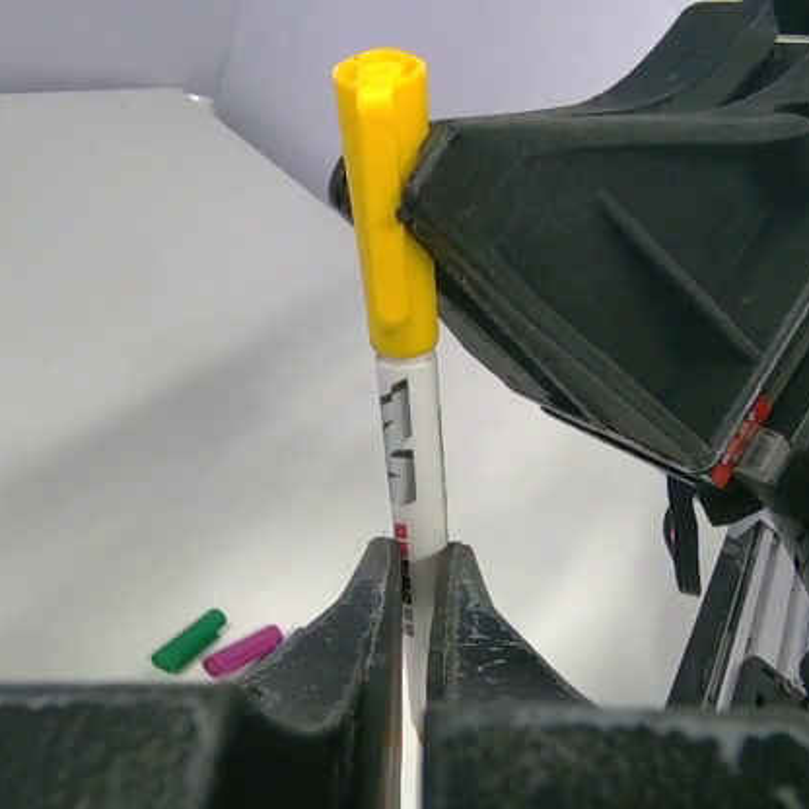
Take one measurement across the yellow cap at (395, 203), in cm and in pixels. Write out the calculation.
Physical size ≈ 4.2 cm
Opposite edges: (376, 49), (415, 354)
Size in the image = √((415 − 376)² + (354 − 49)²) = 307 px
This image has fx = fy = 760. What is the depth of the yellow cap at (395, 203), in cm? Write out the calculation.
Distance = focal length × physical size / size in the image = 760 × 4.2 / 307 = 10.4 cm
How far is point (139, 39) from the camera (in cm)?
68.5
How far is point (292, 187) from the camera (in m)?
0.743
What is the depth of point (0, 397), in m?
0.422
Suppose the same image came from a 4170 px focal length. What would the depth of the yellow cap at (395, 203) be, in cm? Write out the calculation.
Distance = focal length × physical size / size in the image = 4170 × 4.2 / 307 = 57.0 cm
